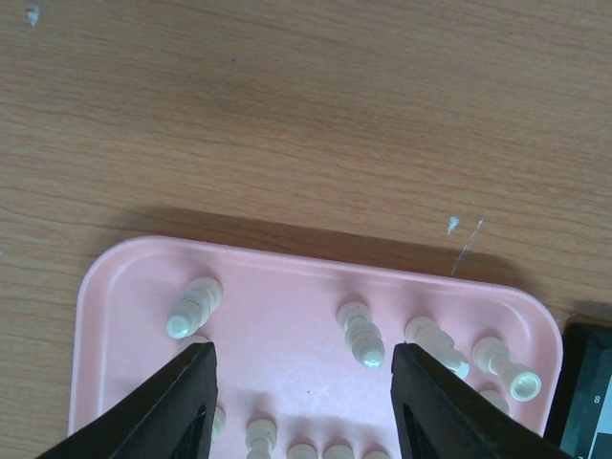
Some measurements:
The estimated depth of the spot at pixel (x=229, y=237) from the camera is 0.17 metres.
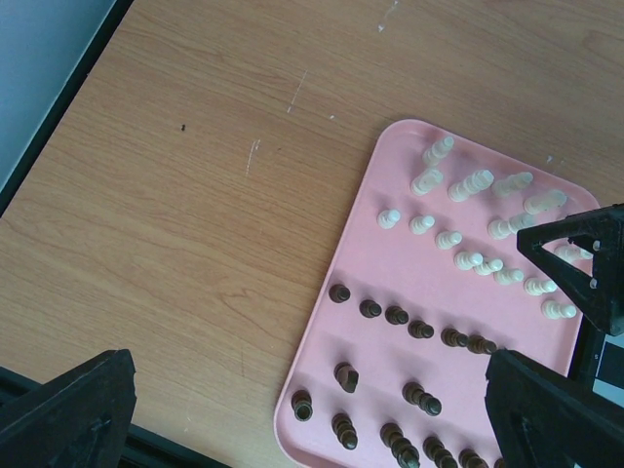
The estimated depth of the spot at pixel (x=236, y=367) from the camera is 0.31 metres.
